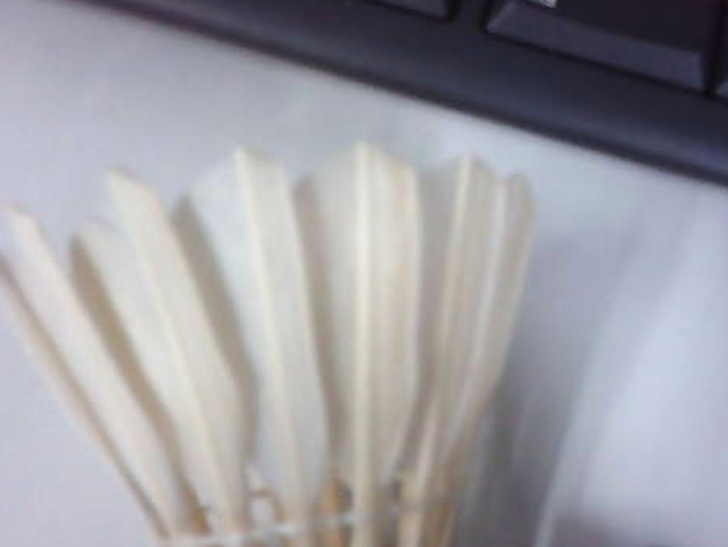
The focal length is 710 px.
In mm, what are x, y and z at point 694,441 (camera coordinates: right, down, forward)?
(56, 28, 116)

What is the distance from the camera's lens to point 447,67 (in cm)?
11.9

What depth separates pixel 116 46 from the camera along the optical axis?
0.469 feet

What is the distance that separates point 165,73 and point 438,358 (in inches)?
3.50

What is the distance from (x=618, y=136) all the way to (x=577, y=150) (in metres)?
0.020

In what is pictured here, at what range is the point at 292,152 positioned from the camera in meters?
0.135

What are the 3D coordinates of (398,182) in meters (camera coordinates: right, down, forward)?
(0.004, -0.010, 0.079)

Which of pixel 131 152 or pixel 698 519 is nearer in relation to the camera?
pixel 698 519

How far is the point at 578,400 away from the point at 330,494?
0.188ft

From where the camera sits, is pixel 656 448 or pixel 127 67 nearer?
pixel 656 448

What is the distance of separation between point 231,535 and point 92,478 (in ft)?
0.151

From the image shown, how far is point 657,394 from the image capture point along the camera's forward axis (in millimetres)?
119

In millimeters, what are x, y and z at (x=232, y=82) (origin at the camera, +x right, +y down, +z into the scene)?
(-25, -36, 141)

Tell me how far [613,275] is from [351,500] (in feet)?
0.236

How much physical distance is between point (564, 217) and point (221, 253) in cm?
7.7

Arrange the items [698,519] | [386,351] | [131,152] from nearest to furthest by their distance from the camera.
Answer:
[386,351] → [698,519] → [131,152]

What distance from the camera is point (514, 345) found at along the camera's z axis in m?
0.122

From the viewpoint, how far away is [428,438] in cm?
8.2

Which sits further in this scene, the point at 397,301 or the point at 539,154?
the point at 539,154

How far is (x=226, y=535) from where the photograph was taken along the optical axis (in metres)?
0.077

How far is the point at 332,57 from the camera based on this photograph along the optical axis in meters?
0.123

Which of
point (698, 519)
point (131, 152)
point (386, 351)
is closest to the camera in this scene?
point (386, 351)

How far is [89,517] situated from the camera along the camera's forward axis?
11.2 cm
